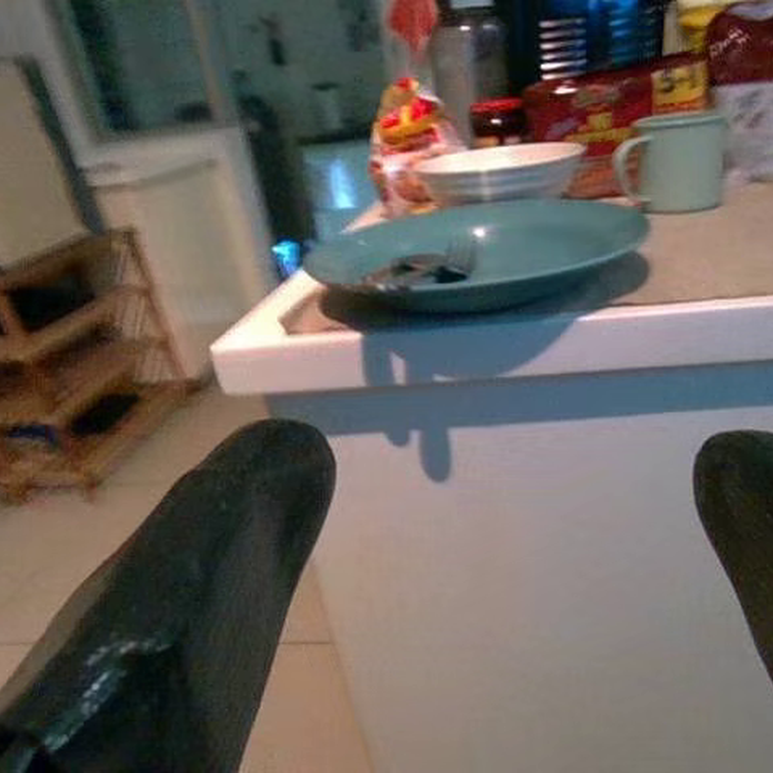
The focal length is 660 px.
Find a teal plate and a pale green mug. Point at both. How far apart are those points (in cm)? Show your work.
Teal plate: at (482, 252), depth ≈ 46.9 cm
Pale green mug: at (680, 158), depth ≈ 52.4 cm
Gap in the image plane ≈ 18.2 cm
Depth gap = 52.4 - 46.9 = 5.5 cm
Straight-line distance = √(gap in the image plane² + depth gap²) = √(18.2² + 5.5²) = 19.0 cm
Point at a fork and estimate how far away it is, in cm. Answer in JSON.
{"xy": [416, 266], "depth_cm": 43.5}
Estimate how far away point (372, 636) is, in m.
0.47
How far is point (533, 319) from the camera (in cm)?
34.8
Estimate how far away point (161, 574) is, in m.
0.06
